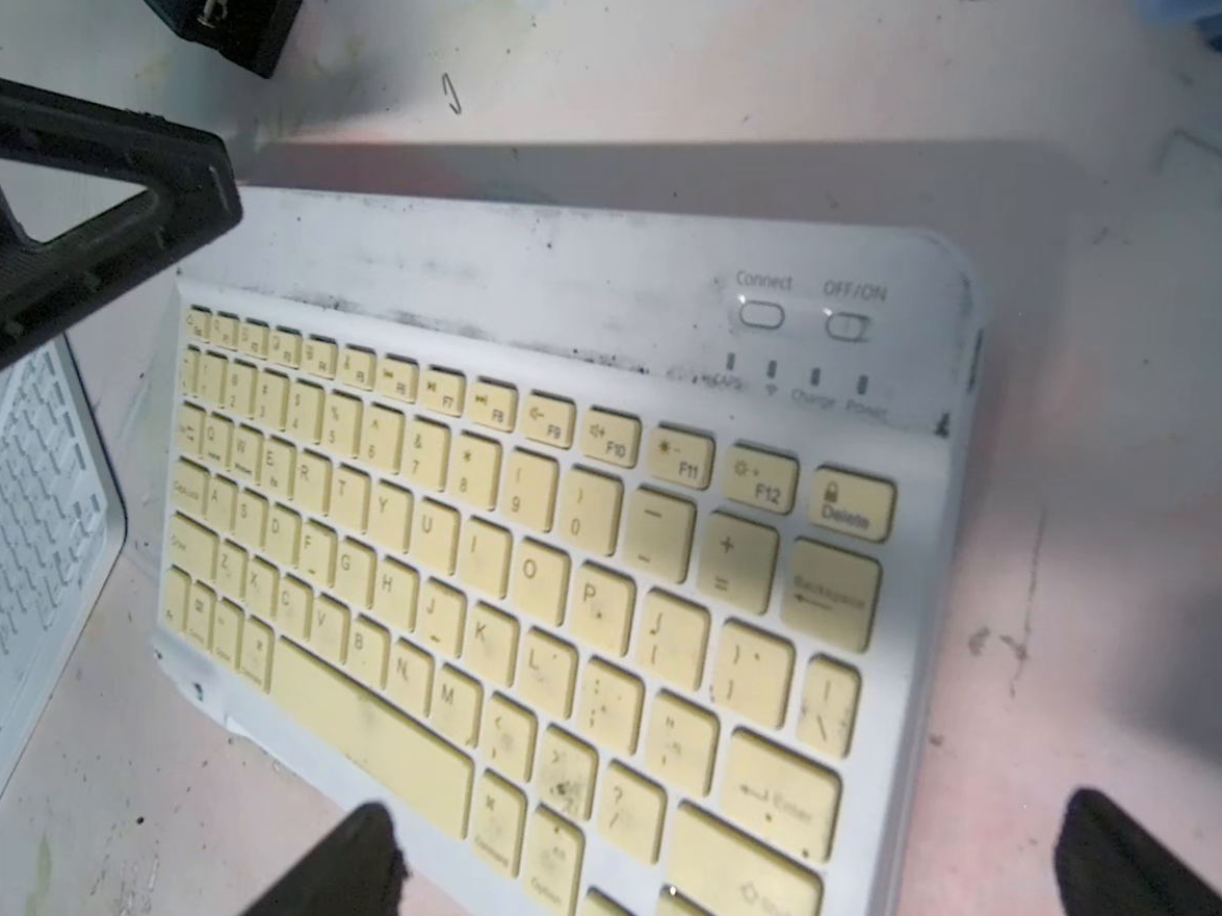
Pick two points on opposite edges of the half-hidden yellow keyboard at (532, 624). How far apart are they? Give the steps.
Actual size ≈ 12.1 cm
Edge pixels: (475, 912), (585, 364)
Apparent size = √((585 − 475)² + (912 − 364)²) = 559 px
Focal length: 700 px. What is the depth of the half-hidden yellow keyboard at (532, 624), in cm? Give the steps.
Depth = focal length × actual size ÷ apparent size = 700 × 12.1 ÷ 559 = 15.2 cm
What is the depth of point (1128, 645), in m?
0.110
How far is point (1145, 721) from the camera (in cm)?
10.9
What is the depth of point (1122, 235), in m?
0.111
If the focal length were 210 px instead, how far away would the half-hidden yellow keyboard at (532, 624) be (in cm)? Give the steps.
Depth = focal length × actual size ÷ apparent size = 210 × 12.1 ÷ 559 = 4.5 cm
